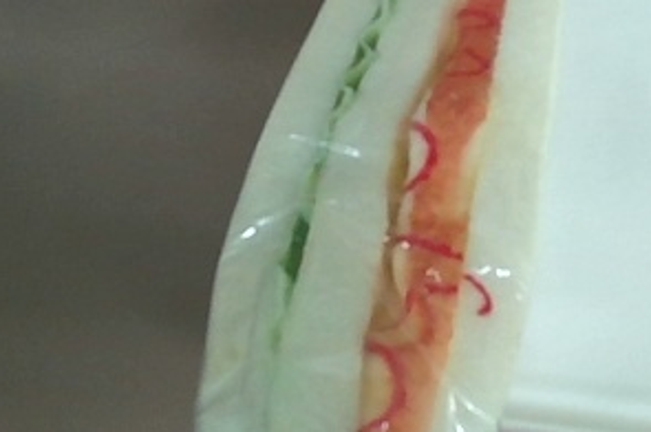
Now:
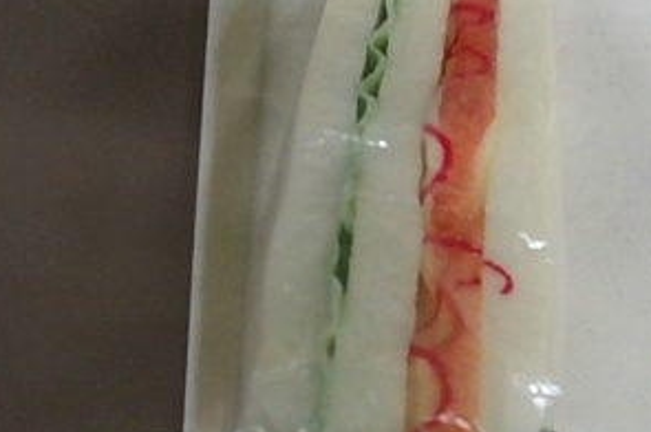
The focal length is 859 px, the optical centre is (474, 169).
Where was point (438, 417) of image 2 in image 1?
moved
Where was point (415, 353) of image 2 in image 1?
moved
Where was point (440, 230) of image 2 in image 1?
moved
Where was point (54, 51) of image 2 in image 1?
out of view
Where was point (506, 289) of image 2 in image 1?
moved
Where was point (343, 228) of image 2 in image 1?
moved
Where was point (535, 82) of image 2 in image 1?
moved
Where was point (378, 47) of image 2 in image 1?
moved
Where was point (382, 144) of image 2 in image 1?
moved
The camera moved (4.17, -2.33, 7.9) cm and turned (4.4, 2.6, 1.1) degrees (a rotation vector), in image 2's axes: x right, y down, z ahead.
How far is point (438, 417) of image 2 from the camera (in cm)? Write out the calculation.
Match in image 1: it moved, so can't triangulate
Depth ≈ 13.2 cm
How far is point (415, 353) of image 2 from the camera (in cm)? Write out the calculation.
Match in image 1: it moved, so can't triangulate
Depth ≈ 13.8 cm
